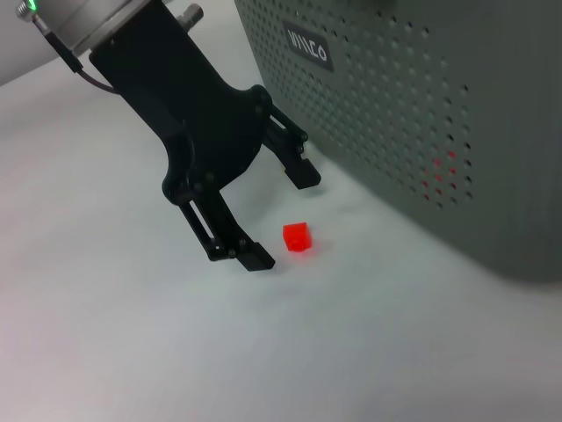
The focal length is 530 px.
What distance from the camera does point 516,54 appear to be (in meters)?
0.191

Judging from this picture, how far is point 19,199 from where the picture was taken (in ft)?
1.600

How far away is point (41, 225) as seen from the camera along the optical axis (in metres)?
0.451

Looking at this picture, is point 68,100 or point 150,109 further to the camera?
point 68,100

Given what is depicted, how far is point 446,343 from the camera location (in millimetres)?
280

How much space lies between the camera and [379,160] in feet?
1.055

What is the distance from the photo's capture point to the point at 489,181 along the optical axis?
24.5cm

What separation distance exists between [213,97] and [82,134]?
0.313 m

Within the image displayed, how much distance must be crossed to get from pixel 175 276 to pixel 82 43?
17.2 centimetres

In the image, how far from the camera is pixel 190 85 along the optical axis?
268 millimetres

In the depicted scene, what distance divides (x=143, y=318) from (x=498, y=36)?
0.869ft

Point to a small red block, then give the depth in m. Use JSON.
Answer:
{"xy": [298, 236], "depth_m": 0.343}

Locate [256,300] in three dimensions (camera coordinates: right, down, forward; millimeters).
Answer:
(-19, 55, 333)

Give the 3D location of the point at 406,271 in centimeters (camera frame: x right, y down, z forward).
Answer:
(7.1, 3.5, 31.8)

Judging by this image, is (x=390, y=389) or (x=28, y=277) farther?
(x=28, y=277)

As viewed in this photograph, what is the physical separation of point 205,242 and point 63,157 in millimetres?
266

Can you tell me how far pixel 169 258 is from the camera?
381mm

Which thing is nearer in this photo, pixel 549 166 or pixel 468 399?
pixel 549 166
